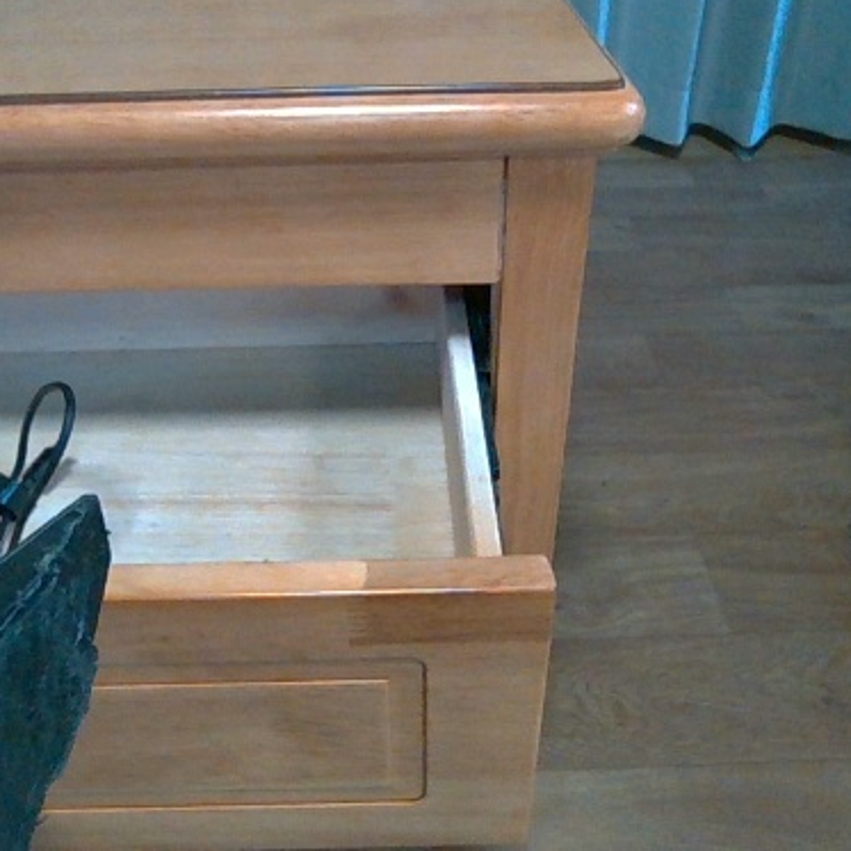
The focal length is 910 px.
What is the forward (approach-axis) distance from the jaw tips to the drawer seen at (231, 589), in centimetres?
11.7 centimetres.
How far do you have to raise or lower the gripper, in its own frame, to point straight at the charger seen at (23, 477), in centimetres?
23.0 centimetres down.
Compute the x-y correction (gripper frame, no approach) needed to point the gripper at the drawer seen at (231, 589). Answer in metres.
0.056 metres to the left and 0.137 metres down.
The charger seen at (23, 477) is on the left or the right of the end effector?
Left.
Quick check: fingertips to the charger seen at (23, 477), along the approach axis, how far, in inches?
10.9 inches.
